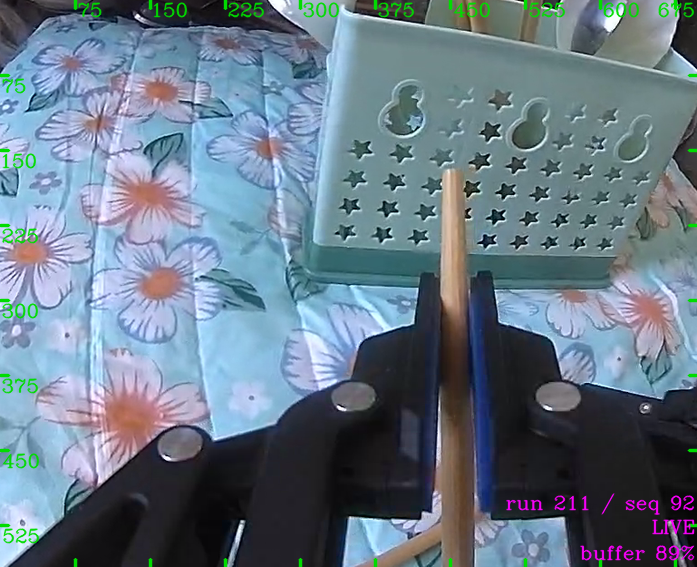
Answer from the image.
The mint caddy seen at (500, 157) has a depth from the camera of 24.7 cm.
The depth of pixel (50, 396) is 21.0 cm.
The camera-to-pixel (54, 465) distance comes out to 19.3 cm.
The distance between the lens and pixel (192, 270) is 27.5 cm.
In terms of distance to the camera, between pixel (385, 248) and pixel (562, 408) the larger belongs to pixel (385, 248).
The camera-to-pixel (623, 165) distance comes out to 25.4 cm.
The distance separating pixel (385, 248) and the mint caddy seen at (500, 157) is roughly 7.6 cm.
